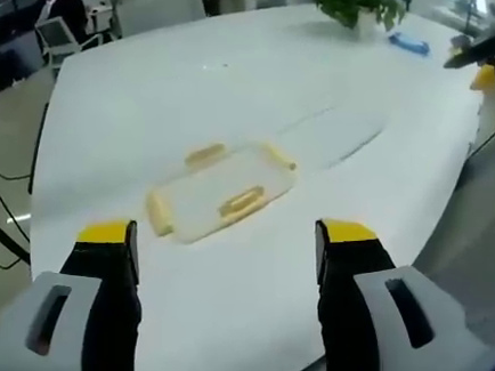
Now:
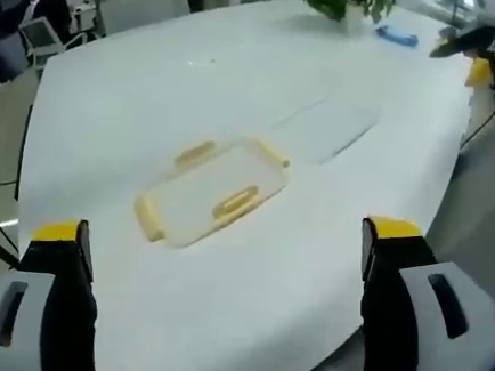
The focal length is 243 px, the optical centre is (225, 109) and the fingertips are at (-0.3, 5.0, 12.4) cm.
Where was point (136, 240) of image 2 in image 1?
[146, 235]
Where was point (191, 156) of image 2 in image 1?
[200, 158]
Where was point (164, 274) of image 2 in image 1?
[171, 268]
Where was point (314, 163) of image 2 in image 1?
[321, 168]
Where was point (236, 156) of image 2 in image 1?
[244, 159]
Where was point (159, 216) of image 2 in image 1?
[169, 212]
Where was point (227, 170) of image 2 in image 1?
[235, 171]
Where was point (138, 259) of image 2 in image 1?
[146, 253]
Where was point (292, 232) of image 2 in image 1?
[296, 232]
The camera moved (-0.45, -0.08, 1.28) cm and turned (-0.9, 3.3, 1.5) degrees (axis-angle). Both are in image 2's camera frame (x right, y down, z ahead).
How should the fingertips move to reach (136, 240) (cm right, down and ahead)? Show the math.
In image 1: (146, 235)
Lens distortion: too large to triangulate
Depth ≈ 23.7 cm
Right of the camera ≈ -10.3 cm
Down from the camera ≈ 15.2 cm
Offset = (right, down, depth) - fingertips = (-10.3, 15.2, 23.7) - (-0.3, 5.0, 12.4) = (-10.0, 10.2, 11.3) cm
Between the fingers? no
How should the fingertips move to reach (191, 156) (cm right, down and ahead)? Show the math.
In image 1: (200, 158)
Lens distortion: small
With the camera's turn undone = (200, 158) rotated by (0.9, -3.3, -1.5) degrees = (187, 155)
Shift in x = 187 - 191 = -4 px, too small to triangulate
Depth ≈ 32.3 cm
Right of the camera ≈ -4.7 cm
Down from the camera ≈ 6.5 cm
Offset = (right, down, depth) - fingertips = (-4.7, 6.5, 32.3) - (-0.3, 5.0, 12.4) = (-4.4, 1.5, 19.9) cm
Between the fingers? no
